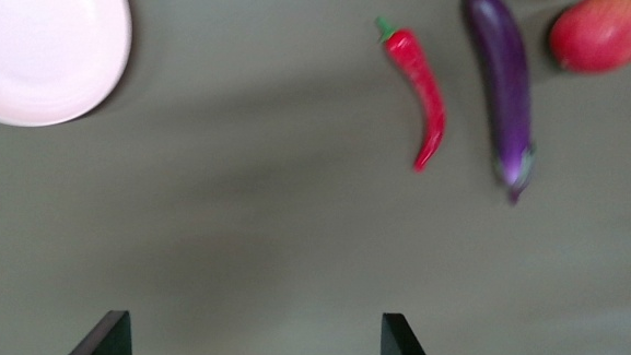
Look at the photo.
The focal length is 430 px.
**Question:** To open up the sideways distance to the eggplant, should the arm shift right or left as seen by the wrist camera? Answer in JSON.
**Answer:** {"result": "left"}

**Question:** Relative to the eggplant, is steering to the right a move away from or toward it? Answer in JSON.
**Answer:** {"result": "toward"}

